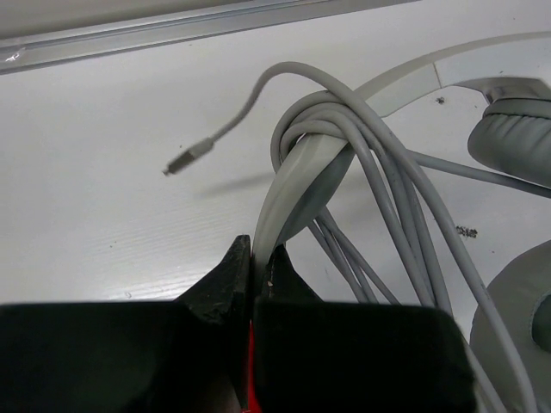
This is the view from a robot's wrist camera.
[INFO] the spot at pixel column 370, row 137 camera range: 3.9 in
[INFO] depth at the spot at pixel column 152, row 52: 16.0 in
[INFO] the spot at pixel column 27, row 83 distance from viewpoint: 15.3 in
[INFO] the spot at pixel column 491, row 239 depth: 15.7 in
